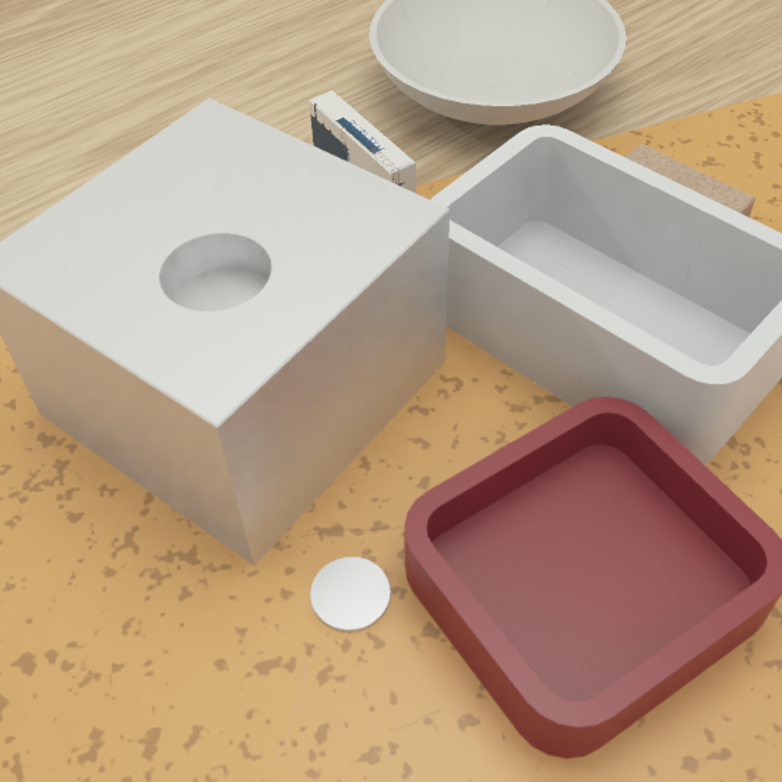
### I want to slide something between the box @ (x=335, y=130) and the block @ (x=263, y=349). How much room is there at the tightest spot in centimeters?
Around 4.8 cm

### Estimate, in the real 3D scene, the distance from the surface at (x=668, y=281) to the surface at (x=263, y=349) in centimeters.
Around 16.9 cm

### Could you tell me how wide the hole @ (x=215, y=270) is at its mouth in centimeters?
Around 3.1 cm

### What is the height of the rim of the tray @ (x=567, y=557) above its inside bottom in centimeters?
Around 1.6 cm

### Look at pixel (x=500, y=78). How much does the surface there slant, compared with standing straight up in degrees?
Around 90°

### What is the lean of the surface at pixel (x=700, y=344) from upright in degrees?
Around 90°

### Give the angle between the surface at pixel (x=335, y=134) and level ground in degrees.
Around 89°

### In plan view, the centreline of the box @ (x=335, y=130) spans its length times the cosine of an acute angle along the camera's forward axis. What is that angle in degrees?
Around 33°

